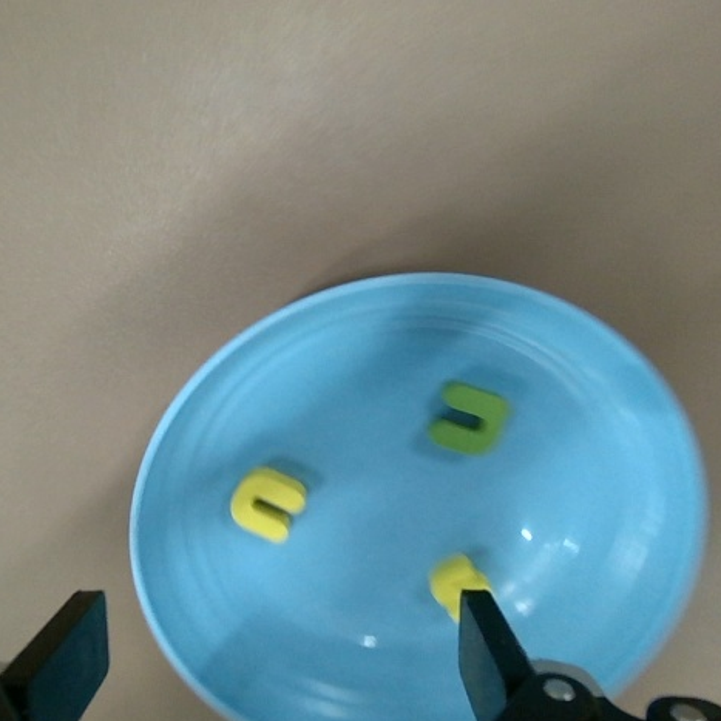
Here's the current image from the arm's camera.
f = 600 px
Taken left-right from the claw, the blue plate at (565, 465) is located 9.8 centimeters to the right.
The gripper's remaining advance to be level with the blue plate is 5.3 centimeters.
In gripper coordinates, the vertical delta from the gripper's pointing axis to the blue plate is 2.6 centimeters up.
